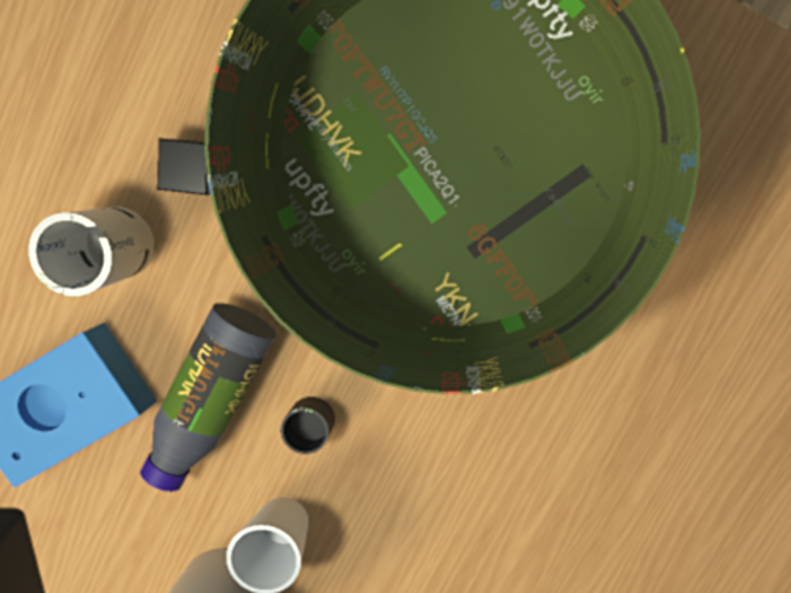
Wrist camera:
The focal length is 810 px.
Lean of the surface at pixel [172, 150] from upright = 89°
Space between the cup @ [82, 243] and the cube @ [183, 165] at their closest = 3.0 centimetres
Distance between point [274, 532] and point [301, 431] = 8.0 centimetres
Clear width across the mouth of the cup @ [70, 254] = 4.1 centimetres
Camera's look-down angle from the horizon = 79°
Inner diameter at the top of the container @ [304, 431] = 2.9 centimetres
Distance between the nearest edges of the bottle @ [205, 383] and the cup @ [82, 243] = 5.5 centimetres
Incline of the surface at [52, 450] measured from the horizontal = 0°
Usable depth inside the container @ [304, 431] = 2.4 centimetres
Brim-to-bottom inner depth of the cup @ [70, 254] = 6.5 centimetres
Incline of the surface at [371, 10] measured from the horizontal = 0°
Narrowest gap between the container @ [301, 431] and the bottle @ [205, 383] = 3.1 centimetres
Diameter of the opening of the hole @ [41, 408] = 3.3 centimetres
